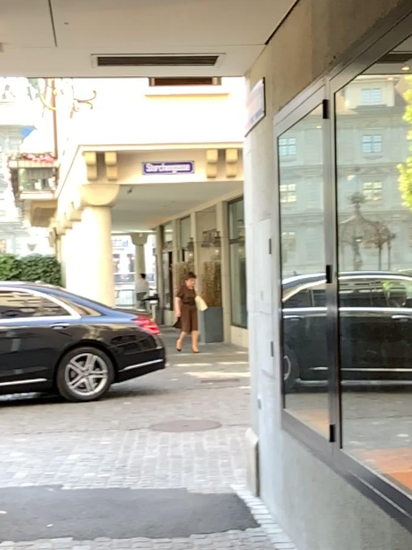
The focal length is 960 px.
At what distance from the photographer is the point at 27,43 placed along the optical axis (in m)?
5.06

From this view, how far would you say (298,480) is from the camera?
440 centimetres

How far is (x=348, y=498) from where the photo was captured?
3720mm

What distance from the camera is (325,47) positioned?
12.7 ft
